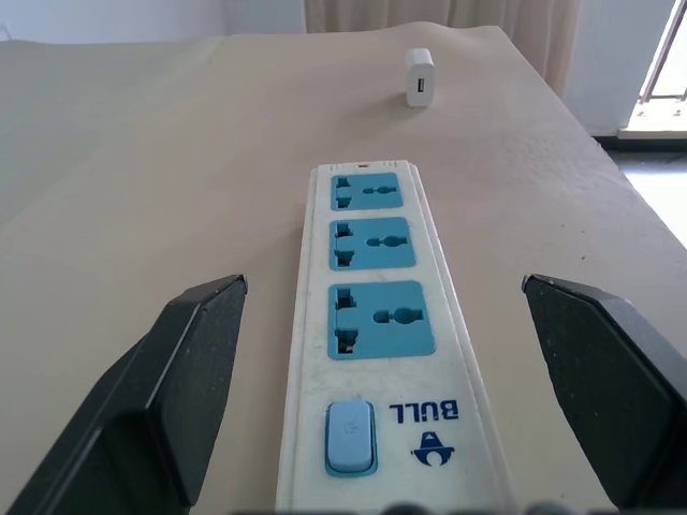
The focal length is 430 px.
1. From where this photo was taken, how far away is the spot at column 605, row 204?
23.8 cm
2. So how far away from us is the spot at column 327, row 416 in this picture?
11.4 cm
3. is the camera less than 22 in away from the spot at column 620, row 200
Yes
